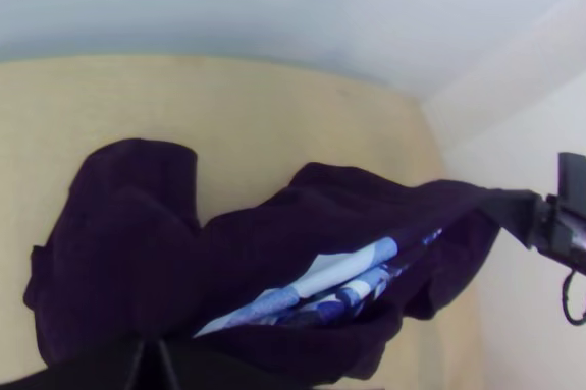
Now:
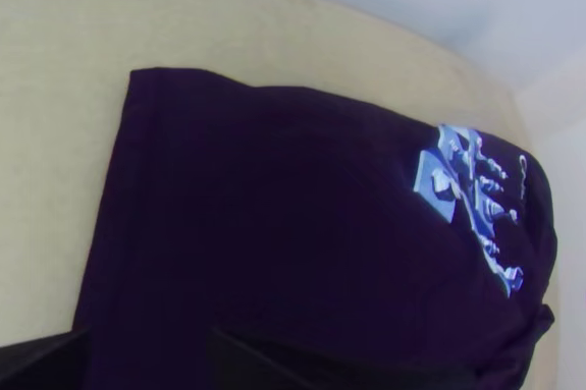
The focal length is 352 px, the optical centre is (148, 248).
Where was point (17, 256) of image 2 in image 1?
[31, 260]
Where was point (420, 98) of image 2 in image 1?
[319, 138]
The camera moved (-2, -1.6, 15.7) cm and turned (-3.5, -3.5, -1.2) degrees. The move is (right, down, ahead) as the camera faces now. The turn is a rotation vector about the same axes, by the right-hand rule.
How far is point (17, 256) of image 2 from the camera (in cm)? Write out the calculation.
Same point in image 1: (31, 260)
Lens distortion: too large to triangulate
Depth by eye ≈ 20.7 cm
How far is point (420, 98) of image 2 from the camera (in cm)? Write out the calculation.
Same point in image 1: (319, 138)
Lens distortion: too large to triangulate
Depth by eye ≈ 28.5 cm
